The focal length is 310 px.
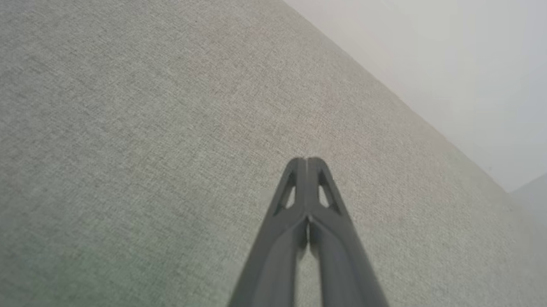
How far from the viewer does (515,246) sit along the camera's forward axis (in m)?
0.303

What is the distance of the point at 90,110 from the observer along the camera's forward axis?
0.179m

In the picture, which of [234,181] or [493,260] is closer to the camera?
[234,181]

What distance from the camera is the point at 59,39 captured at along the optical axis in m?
0.190

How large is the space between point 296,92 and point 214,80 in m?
0.071

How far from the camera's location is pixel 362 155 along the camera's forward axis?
0.850ft

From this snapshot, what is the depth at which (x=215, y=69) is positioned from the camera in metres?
0.234

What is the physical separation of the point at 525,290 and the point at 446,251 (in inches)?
4.18

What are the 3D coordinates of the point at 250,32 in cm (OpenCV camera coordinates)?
(-2.1, -11.3, 28.4)

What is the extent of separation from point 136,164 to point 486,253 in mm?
295

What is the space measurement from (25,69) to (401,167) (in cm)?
27.5

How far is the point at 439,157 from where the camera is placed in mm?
320

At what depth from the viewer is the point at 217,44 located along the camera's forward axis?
0.822 feet

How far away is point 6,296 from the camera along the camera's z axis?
0.446 feet

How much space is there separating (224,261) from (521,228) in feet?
1.137

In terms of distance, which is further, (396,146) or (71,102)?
(396,146)

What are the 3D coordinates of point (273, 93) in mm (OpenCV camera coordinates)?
(0, -49, 249)

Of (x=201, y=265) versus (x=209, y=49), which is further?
(x=209, y=49)

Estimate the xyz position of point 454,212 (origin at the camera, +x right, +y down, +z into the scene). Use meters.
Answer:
(0.168, 0.056, 0.279)

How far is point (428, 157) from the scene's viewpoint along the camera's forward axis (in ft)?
1.014

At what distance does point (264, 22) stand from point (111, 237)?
0.774 feet
